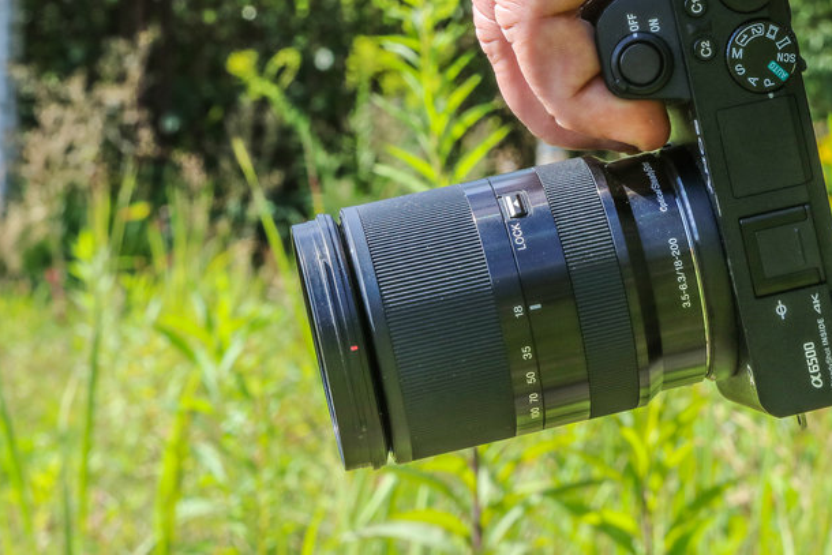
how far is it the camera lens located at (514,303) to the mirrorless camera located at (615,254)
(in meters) 0.029 metres
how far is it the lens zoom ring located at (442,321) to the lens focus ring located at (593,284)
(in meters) 0.040 metres
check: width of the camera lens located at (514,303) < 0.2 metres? yes
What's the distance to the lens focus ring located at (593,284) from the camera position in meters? 0.430 metres
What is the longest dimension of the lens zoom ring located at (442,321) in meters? 0.062 metres
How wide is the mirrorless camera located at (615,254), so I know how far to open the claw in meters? 0.134 metres
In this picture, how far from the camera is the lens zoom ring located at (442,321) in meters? 0.418 metres
